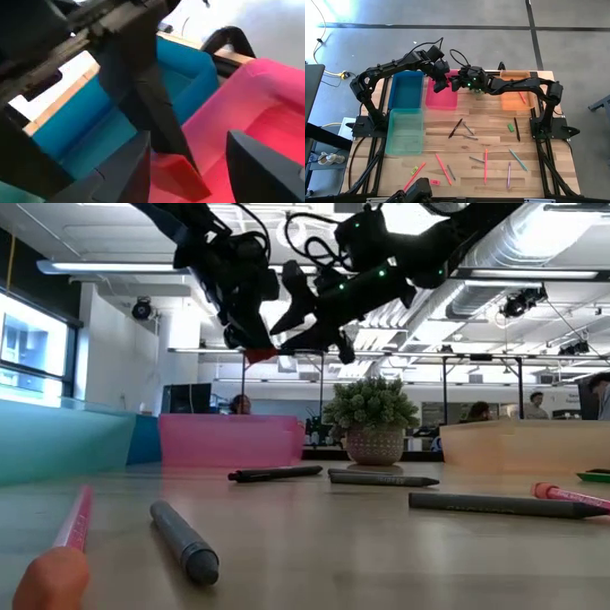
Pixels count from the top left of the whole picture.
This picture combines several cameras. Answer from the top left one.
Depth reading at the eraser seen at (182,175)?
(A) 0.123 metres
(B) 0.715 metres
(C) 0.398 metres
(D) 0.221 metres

A

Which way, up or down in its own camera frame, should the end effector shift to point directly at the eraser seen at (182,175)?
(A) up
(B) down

B

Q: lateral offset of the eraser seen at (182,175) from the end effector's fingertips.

left by 0.003 metres

